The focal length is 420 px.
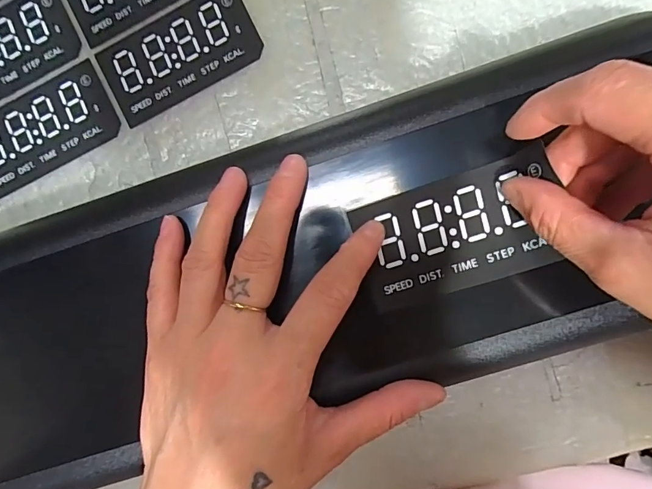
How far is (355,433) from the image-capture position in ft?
0.574

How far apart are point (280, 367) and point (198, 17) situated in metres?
0.209

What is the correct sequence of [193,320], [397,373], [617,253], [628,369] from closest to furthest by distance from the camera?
[617,253]
[193,320]
[397,373]
[628,369]

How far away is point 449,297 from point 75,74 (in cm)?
24.9

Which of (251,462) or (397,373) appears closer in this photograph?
(251,462)

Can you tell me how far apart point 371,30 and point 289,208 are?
0.437 feet

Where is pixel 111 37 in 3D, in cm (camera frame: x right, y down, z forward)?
(-12.8, -12.2, 25.3)

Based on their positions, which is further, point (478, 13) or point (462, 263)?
point (478, 13)

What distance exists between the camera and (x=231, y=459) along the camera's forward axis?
6.01 inches

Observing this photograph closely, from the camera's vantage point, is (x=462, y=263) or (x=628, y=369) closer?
(x=462, y=263)

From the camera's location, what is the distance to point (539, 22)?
0.807 feet

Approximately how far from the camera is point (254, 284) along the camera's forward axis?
16.5 centimetres

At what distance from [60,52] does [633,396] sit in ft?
1.270

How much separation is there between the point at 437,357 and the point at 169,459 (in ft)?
0.401

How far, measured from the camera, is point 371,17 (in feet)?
0.814

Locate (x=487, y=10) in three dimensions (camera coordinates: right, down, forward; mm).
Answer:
(89, -128, 247)

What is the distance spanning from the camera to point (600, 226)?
151mm

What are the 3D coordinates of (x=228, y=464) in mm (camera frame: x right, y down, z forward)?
(-37, 84, 153)

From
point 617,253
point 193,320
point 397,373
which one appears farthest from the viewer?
point 397,373

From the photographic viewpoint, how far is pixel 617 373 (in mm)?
237

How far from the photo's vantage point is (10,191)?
0.827ft

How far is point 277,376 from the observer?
15.3 cm

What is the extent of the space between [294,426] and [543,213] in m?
0.126
